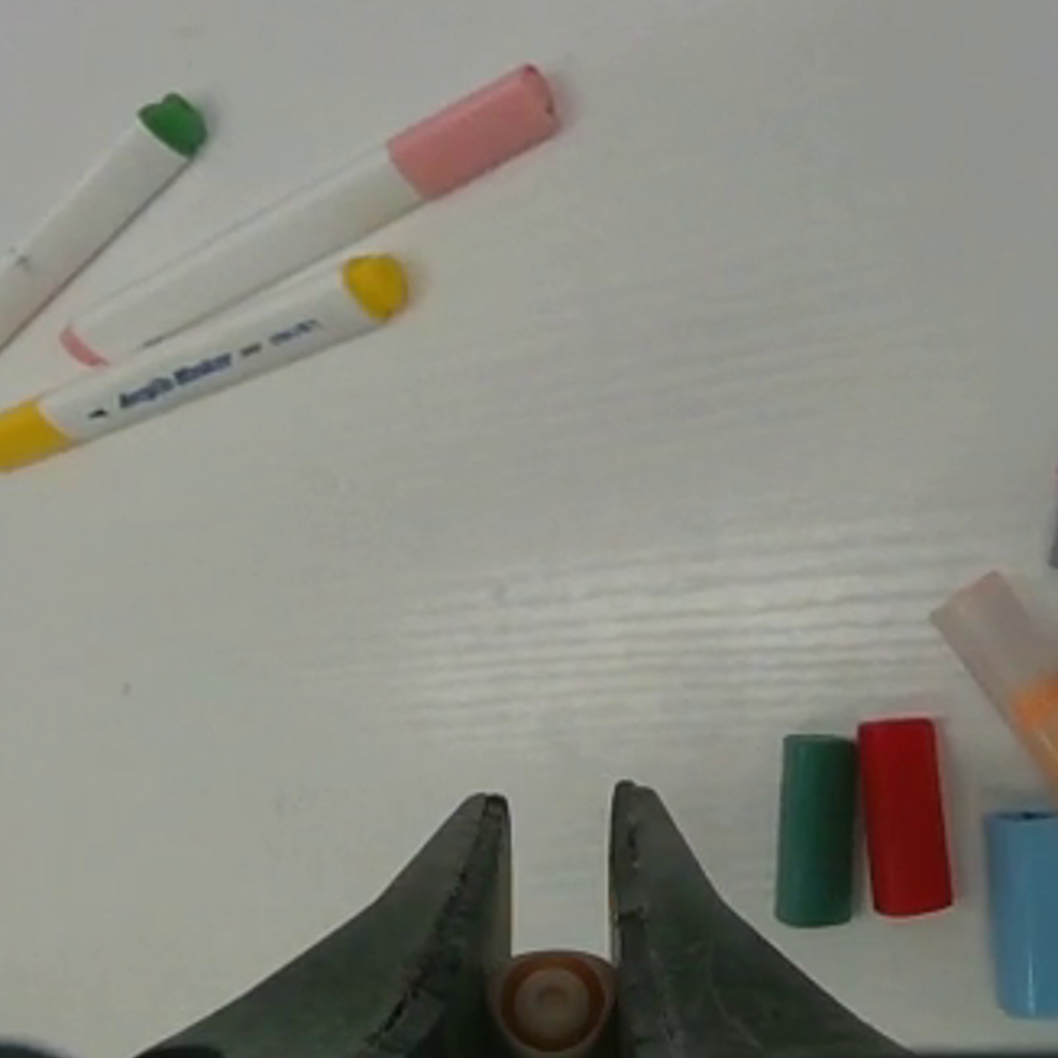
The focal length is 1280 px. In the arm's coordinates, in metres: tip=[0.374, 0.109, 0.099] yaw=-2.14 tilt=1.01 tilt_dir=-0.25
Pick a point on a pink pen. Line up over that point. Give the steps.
Pink pen: pixel (490, 127)
Going straight down, the gripper lands at: (775, 791)
Error right in the picture: about -0.046 m
Error up in the picture: about 0.120 m
Picture right, in the arm's axes = (cos(yaw), sin(yaw)) = (cos(-2.14), sin(-2.14)) = (-0.539, -0.842)
Picture up, in the arm's axes = (-sin(yaw), cos(yaw)) = (0.842, -0.539)
Move = error right * picture right + error up * picture up = -0.046 * (-0.539, -0.842) + 0.120 * (0.842, -0.539) = (0.126, -0.026) m
New position = tip + move = (0.374, 0.109) + (0.126, -0.026) = (0.500, 0.083) m
Distance to move = sqrt(0.126^2 + (-0.026)^2) = 0.129 m
Lined up already (within 0.02 m)? 0.129 >= 0.02, so no
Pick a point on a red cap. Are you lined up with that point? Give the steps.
Red cap: pixel (901, 752)
Going straight down, the gripper lands at: (775, 791)
Error right in the picture: about 0.024 m
Error up in the picture: about 0.007 m
Picture right, in the arm's axes = (cos(yaw), sin(yaw)) = (cos(-2.14), sin(-2.14)) = (-0.539, -0.842)
Picture up, in the arm's axes = (-sin(yaw), cos(yaw)) = (0.842, -0.539)
Move = error right * picture right + error up * picture up = 0.024 * (-0.539, -0.842) + 0.007 * (0.842, -0.539) = (-0.007, -0.024) m
New position = tip + move = (0.374, 0.109) + (-0.007, -0.024) = (0.367, 0.085) m
Distance to move = sqrt((-0.007)^2 + (-0.024)^2) = 0.025 m
Lined up (within 0.02 m)? 0.025 >= 0.02, so no
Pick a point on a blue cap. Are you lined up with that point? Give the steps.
Blue cap: pixel (1030, 849)
Going straight down, the gripper lands at: (775, 791)
Error right in the picture: about 0.043 m
Error up in the picture: about -0.008 m
Picture right, in the arm's axes = (cos(yaw), sin(yaw)) = (cos(-2.14), sin(-2.14)) = (-0.539, -0.842)
Picture up, in the arm's axes = (-sin(yaw), cos(yaw)) = (0.842, -0.539)
Move = error right * picture right + error up * picture up = 0.043 * (-0.539, -0.842) + (-0.008) * (0.842, -0.539) = (-0.030, -0.032) m
New position = tip + move = (0.374, 0.109) + (-0.030, -0.032) = (0.344, 0.077) m
Distance to move = sqrt((-0.030)^2 + (-0.032)^2) = 0.044 m
Lined up (within 0.02 m)? 0.044 >= 0.02, so no
